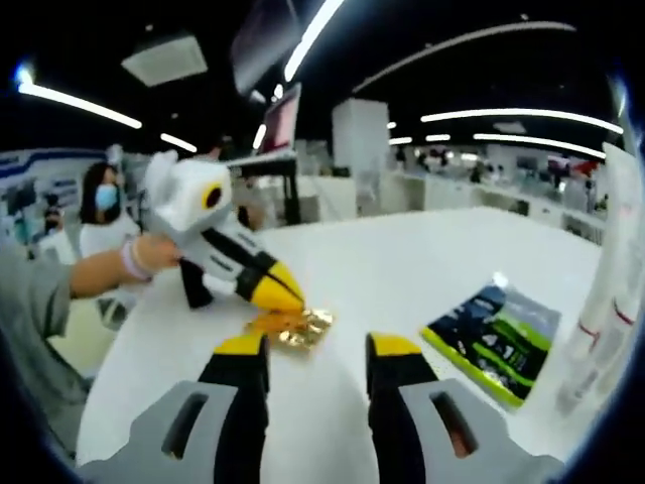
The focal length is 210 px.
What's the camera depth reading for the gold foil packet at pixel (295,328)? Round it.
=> Approximately 17 centimetres.
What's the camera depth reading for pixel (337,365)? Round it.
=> Approximately 14 centimetres.
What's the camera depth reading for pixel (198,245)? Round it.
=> Approximately 18 centimetres.
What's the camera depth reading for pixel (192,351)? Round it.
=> Approximately 15 centimetres.
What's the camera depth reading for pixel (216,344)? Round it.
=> Approximately 16 centimetres.
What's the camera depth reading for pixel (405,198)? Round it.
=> Approximately 308 centimetres.
